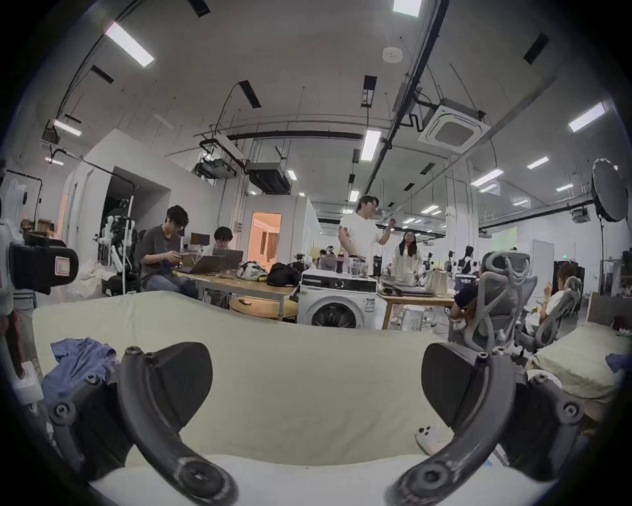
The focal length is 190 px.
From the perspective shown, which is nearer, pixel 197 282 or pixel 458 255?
pixel 197 282

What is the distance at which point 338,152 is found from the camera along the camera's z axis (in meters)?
6.679

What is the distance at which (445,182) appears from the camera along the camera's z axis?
589.6 cm

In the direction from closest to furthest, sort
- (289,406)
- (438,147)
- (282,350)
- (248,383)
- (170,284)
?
1. (289,406)
2. (248,383)
3. (282,350)
4. (170,284)
5. (438,147)

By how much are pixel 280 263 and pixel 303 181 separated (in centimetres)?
832.0

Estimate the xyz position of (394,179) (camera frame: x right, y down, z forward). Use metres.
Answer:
(3.737, -3.503, 8.000)

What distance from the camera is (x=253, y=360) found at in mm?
590

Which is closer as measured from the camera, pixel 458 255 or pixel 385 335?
pixel 385 335

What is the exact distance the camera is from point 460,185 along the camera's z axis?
5.155 metres

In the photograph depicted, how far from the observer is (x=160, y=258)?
132.1 centimetres

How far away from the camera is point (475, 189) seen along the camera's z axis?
5017 mm

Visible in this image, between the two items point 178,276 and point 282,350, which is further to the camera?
point 178,276

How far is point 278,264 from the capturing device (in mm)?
1427

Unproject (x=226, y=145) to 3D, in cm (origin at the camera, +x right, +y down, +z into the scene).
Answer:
(-214.0, -256.8, 366.1)

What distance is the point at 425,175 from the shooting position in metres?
6.968

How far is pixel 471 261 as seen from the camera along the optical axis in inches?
120.82

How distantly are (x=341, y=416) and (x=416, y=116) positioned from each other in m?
4.374

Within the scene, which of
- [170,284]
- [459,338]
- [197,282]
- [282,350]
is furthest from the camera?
[197,282]

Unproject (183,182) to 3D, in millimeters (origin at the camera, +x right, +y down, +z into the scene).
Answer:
(-3826, -2036, 4280)

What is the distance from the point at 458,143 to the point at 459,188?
3802 mm

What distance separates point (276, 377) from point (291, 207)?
6342 millimetres

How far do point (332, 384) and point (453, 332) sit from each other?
1.256m

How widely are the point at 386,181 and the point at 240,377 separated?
9.461 m
